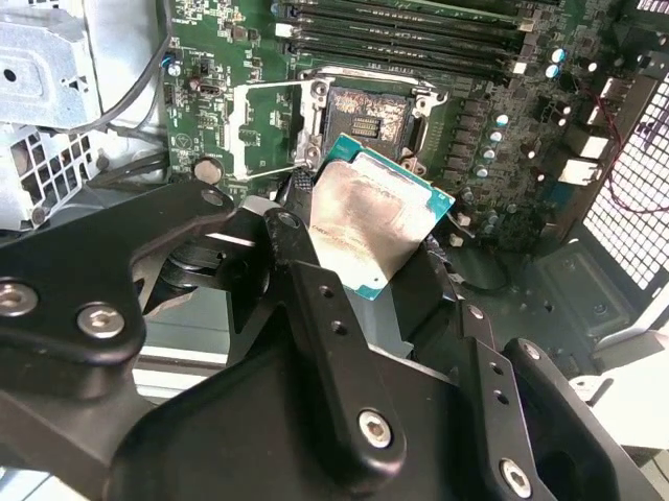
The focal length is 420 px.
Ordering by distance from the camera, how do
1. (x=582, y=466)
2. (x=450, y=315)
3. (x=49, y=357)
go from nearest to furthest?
(x=49, y=357), (x=582, y=466), (x=450, y=315)

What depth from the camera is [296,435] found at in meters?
0.063

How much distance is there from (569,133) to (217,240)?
0.283 m

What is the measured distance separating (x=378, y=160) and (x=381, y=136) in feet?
0.568

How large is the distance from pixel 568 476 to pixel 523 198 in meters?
0.276

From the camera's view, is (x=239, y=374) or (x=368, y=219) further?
(x=368, y=219)

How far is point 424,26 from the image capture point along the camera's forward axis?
0.258 m

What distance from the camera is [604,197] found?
10.96 inches

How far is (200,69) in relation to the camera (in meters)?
0.270

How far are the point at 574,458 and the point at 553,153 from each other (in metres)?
0.262

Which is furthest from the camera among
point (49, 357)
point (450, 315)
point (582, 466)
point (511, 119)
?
point (511, 119)

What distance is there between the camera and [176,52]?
0.271 meters

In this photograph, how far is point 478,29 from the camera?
257 mm

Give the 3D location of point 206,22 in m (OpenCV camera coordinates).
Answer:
(-0.080, -0.144, 0.261)

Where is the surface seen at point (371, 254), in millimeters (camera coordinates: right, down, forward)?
(13, 2, 141)

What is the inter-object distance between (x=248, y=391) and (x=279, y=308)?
1.03 inches

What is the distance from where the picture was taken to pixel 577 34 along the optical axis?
260mm

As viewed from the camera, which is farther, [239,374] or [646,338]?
[646,338]

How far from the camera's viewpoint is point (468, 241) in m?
0.353

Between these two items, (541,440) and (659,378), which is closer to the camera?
(541,440)

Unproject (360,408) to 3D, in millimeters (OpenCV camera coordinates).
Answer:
(4, 25, 64)

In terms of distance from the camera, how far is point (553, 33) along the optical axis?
0.851ft

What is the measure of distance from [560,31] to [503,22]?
0.040m
